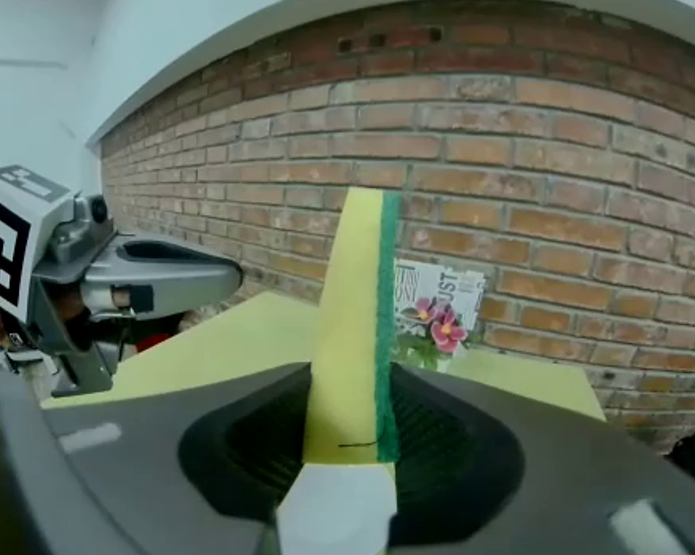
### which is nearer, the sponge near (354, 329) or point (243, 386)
Point (243, 386).

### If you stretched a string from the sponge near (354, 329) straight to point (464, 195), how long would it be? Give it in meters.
0.392 m.

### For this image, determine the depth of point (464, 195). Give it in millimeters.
389 mm.

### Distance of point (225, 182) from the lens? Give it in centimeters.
65.3 cm.

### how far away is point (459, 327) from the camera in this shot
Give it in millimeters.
332 mm.

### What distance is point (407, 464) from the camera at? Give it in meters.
0.083 m.

